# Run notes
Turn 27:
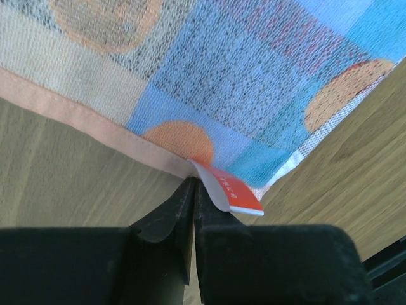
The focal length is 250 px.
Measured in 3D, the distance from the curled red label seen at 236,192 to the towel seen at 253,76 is 0.054 m.
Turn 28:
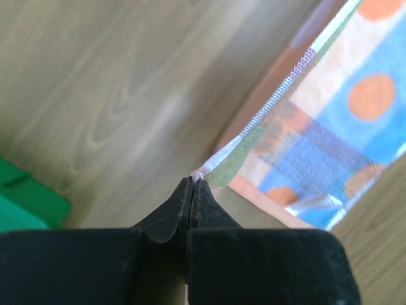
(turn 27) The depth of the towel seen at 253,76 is 0.114 m.
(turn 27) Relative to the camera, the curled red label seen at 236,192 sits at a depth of 0.107 m.
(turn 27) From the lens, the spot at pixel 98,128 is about 0.126 m away.
